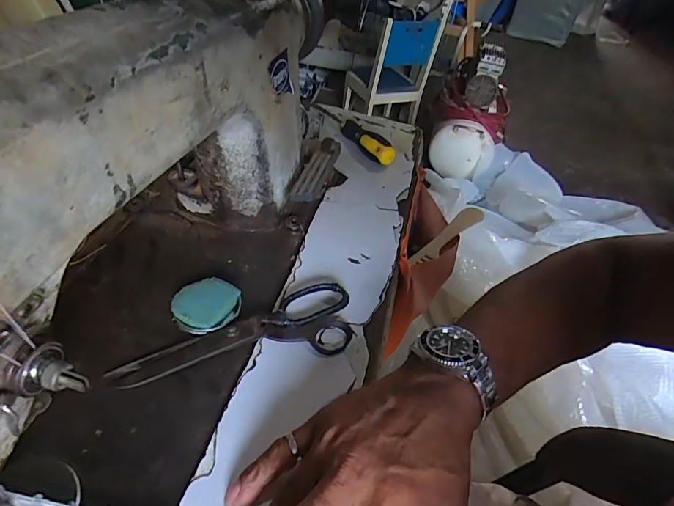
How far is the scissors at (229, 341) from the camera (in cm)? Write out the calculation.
Edges: (105, 373), (354, 333)
Real span parallel to the image plane ≈ 20.7 cm
Span in the image = √((354 − 105)² + (373 − 333)²) = 252 px
Focal length ≈ 420 px
Distance = focal length × real span / span in the image = 420 × 20.7 / 252 = 34.5 cm
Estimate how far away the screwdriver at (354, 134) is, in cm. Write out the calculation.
Edges: (317, 104), (389, 165)
Real span parallel to the image plane ≈ 13.6 cm
Span in the image = √((389 − 317)² + (165 − 104)²) = 94 px
Distance = focal length × real span / span in the image = 420 × 13.6 / 94 = 60.8 cm
